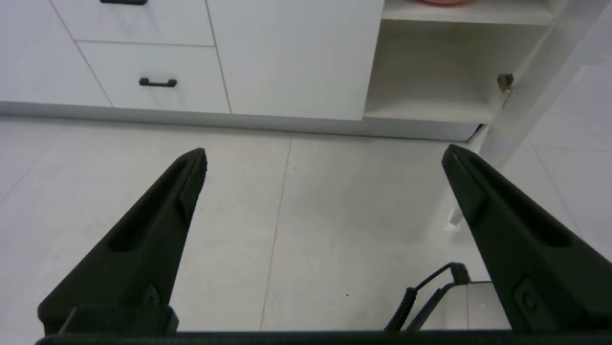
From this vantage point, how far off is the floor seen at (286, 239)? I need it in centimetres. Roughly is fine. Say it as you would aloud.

Seventy-four centimetres.

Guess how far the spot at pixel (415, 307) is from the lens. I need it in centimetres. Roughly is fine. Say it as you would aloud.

Sixty-five centimetres.

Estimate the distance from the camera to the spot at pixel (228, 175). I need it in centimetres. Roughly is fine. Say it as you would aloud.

Eighty-six centimetres.

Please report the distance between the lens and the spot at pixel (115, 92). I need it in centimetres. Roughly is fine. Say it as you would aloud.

Eighty-six centimetres.

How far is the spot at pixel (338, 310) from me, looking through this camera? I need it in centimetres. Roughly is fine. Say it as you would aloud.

Sixty-four centimetres.

